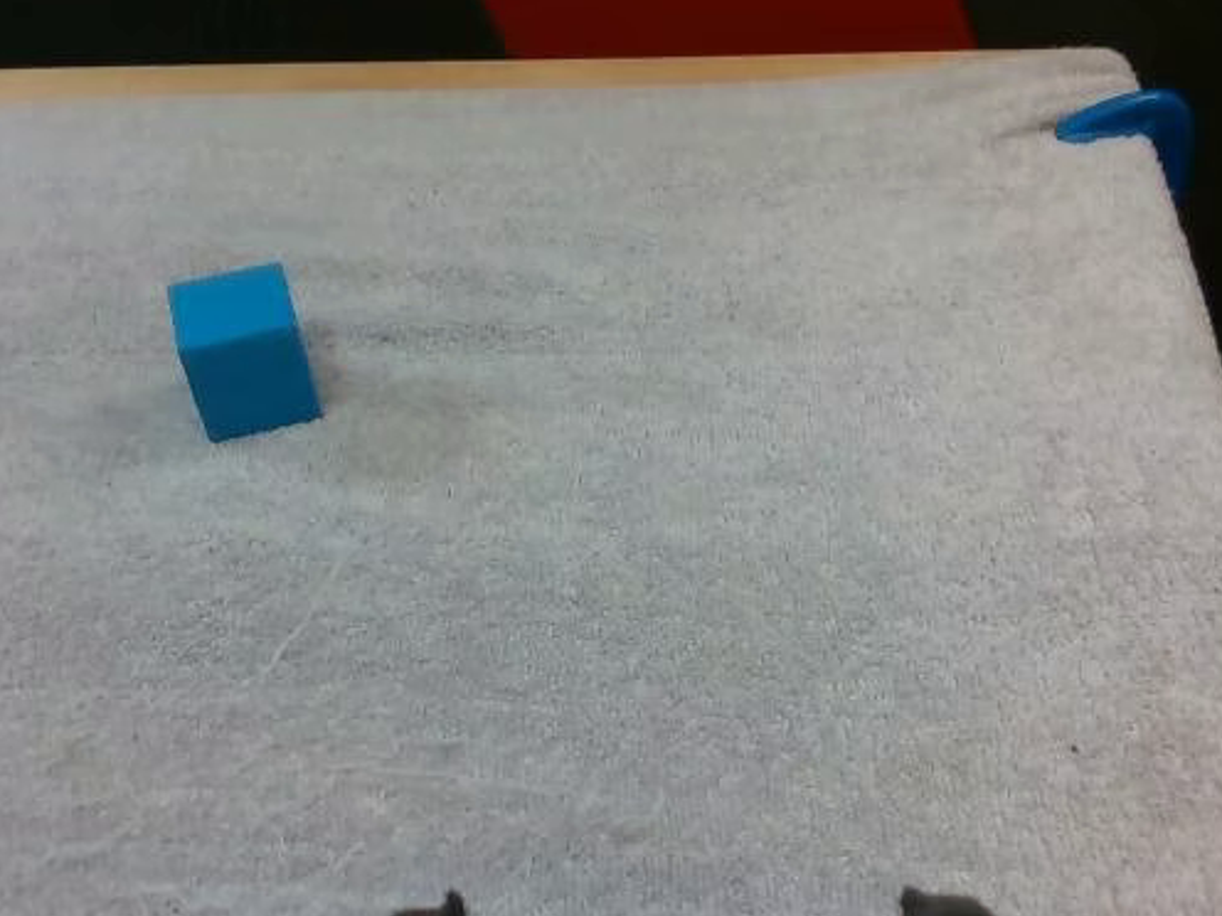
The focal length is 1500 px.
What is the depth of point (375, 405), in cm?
52.5
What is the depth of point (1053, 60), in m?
0.667
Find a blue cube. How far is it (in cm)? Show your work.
Position in the image: (235, 326)
Edge pixels: (220, 273), (263, 430)
Size in the image = sqrt((263 - 220)**2 + (430 - 273)**2) = 163 px
Real size ~ 5.5 cm
Depth = focal length * real size / size in the image = 1500 * 5.5 / 163 = 50.6 cm
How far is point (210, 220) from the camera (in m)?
0.615
